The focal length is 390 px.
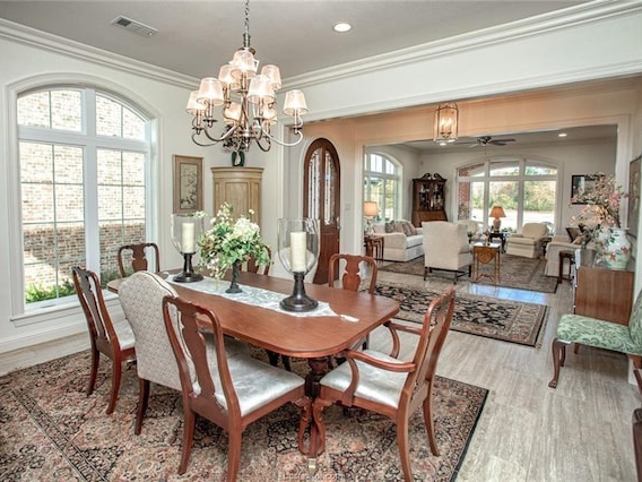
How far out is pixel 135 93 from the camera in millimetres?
4247

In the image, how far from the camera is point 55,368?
3.09 meters

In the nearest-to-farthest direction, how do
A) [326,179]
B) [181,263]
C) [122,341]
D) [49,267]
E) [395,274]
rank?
[122,341] → [49,267] → [181,263] → [326,179] → [395,274]

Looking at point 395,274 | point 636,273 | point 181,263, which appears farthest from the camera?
point 395,274

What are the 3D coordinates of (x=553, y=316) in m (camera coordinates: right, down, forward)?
(2.79, 0.91, 4.73)

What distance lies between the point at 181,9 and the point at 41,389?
2.99m

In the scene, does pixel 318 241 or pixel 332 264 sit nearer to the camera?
pixel 318 241

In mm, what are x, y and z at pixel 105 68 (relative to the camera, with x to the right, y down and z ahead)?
(-2242, -1793, 3990)

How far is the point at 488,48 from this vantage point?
343cm

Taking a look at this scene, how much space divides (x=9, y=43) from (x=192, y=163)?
79.5 inches

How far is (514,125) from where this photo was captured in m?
5.65

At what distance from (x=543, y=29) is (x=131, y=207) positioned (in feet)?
14.5

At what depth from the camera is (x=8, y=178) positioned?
338 centimetres

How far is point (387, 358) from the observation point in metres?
2.23

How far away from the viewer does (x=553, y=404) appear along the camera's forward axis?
270cm

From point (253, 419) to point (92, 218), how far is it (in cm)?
334

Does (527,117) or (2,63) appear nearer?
(2,63)

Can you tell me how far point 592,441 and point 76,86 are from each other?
16.8ft

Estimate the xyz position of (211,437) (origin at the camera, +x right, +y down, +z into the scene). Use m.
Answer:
(-0.63, 1.13, 2.23)

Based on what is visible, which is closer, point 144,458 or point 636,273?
point 144,458

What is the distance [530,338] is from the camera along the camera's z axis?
3.94 m

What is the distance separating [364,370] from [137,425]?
1.36 m

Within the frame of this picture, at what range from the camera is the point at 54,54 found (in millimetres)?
3603
